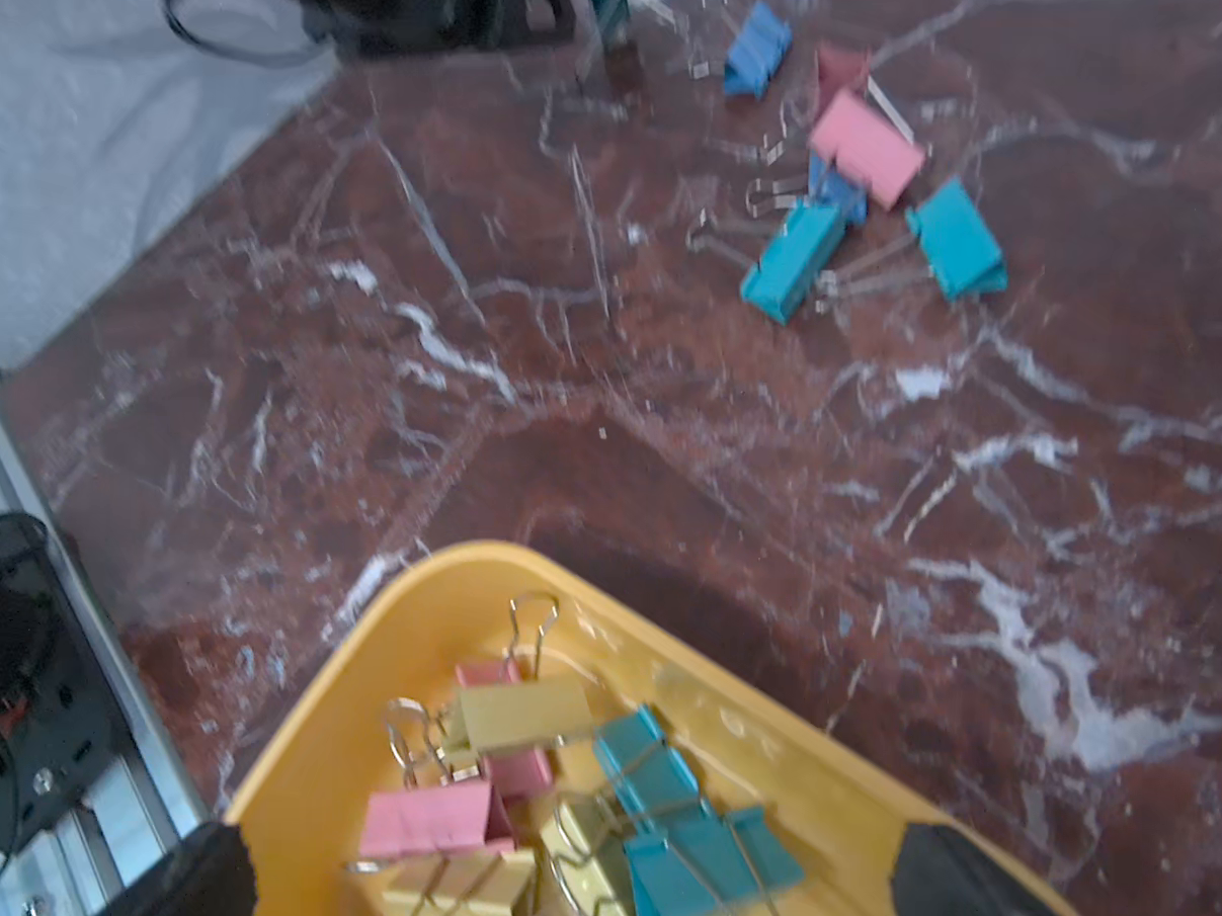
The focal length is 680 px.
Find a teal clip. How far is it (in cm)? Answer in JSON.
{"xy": [777, 285], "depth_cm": 31.9}
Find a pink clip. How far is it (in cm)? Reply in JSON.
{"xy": [858, 142], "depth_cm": 33.1}
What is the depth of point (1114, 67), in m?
0.34
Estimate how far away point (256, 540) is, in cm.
37.3
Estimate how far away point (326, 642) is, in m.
0.33
